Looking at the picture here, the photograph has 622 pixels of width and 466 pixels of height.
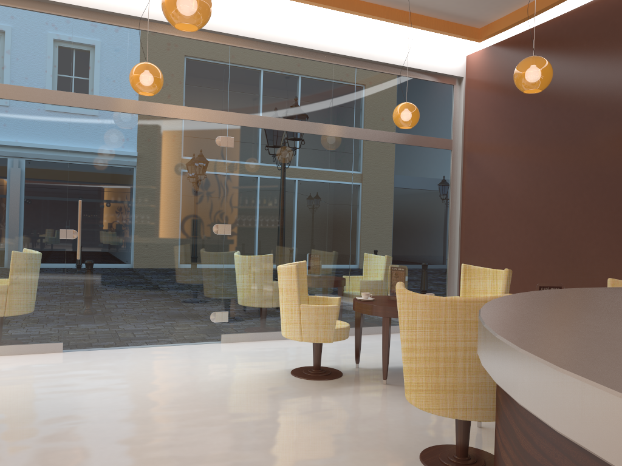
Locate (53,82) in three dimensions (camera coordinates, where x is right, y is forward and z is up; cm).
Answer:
(-258, 540, 151)

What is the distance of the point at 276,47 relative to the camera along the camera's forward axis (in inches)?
250

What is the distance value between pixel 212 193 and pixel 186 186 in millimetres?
302

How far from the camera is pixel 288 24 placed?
633 centimetres

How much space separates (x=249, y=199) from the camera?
626cm

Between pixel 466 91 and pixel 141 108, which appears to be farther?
pixel 466 91

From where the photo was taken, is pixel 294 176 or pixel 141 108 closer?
pixel 141 108

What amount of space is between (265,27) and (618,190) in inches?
163

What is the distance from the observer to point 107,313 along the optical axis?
5637 mm

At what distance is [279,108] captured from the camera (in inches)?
252

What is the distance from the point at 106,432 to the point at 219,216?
3109mm

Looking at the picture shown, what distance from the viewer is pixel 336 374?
4.90 metres

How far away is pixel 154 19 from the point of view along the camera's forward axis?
5707 millimetres

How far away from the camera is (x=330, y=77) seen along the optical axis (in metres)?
6.67

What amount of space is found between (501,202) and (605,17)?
2300mm

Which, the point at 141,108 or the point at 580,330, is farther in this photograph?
the point at 141,108

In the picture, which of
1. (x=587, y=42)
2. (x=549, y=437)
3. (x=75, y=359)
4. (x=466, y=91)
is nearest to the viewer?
(x=549, y=437)

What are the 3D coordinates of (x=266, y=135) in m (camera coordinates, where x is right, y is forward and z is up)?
(-0.53, 6.34, 1.15)

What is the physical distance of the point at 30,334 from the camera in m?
5.34

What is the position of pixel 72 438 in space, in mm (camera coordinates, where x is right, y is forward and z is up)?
(-1444, 3262, -1249)

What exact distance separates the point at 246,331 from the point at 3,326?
248 centimetres

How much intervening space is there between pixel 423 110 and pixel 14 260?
520 centimetres

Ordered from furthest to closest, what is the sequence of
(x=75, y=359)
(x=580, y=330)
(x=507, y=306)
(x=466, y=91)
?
(x=466, y=91) → (x=75, y=359) → (x=507, y=306) → (x=580, y=330)
